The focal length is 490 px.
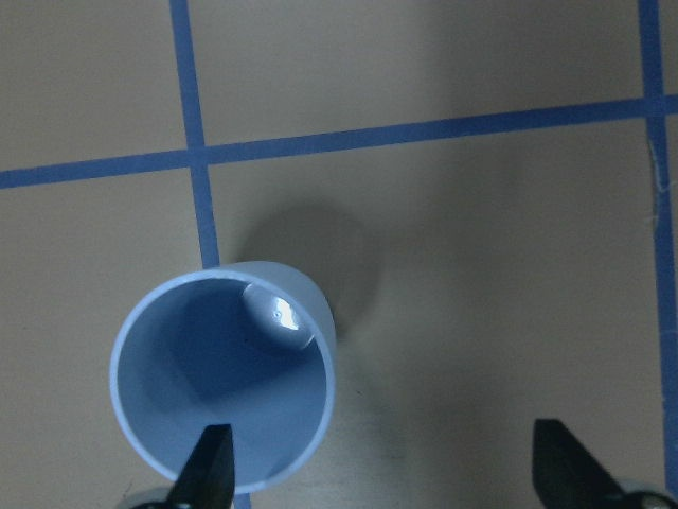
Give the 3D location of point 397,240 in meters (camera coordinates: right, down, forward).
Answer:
(0.029, -0.008, 0.252)

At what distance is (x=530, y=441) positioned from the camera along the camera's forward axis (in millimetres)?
259

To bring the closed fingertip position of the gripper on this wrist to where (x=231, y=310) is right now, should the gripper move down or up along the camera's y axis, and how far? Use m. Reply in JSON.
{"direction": "up", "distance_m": 0.029}

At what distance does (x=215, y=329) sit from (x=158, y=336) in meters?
0.051

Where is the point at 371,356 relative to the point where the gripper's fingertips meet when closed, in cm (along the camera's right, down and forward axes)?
(0.3, -0.5, 9.9)

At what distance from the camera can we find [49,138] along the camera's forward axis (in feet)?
0.846

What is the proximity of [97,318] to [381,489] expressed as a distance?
180mm

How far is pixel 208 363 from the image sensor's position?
23.4 centimetres

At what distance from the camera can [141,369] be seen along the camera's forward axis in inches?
7.24

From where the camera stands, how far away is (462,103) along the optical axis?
0.243m

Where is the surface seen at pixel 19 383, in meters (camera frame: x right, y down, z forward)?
(-0.180, 0.071, 0.274)

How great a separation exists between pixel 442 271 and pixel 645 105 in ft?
0.415

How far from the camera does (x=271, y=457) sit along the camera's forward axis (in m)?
0.185

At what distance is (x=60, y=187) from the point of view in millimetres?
261

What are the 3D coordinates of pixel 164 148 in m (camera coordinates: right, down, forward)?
(-0.092, -0.056, 0.255)

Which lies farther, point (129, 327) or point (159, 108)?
point (159, 108)

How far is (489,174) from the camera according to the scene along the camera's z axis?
24.6 centimetres

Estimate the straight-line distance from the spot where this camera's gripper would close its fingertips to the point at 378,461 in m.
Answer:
0.118

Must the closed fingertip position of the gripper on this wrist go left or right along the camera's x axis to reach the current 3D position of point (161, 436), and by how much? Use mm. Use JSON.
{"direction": "left", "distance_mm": 79}

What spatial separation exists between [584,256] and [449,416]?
0.107 m

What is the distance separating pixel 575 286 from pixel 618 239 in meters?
0.031

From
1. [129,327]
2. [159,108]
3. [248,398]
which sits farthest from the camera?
[159,108]

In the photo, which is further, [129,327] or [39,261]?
[39,261]

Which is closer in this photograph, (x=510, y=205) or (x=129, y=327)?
(x=129, y=327)

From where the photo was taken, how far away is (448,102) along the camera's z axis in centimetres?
24.3

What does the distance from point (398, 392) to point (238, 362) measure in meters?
0.085

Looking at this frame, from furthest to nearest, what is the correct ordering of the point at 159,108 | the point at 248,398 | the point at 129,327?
the point at 159,108, the point at 248,398, the point at 129,327
